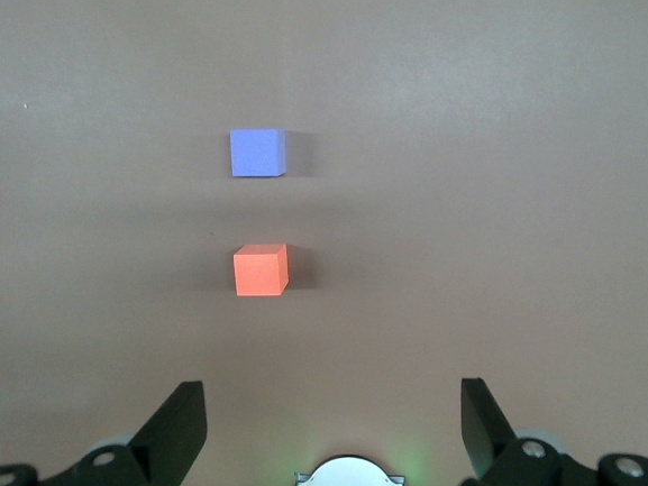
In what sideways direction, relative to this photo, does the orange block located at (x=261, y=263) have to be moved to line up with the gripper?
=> Right.
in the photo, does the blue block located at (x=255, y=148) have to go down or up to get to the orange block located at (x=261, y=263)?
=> Down.
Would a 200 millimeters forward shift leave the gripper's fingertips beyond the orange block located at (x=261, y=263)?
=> No.
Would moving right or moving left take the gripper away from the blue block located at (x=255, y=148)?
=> Right.
